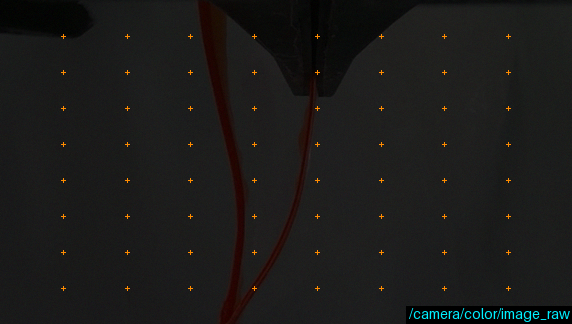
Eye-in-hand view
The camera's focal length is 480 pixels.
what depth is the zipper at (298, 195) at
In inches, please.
Approx. 16.6 in.

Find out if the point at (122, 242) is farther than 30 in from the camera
No.

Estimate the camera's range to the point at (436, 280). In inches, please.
Approx. 15.1 in.

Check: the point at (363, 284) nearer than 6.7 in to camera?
No.

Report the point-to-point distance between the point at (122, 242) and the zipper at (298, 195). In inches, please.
Approx. 8.0 in.

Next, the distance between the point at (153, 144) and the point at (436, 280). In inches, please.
Approx. 11.5 in.

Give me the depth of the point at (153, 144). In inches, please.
Approx. 18.8 in.

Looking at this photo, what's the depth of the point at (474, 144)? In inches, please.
Approx. 14.3 in.

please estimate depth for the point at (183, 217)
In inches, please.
Approx. 18.5 in.

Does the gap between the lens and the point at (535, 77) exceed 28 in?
No.

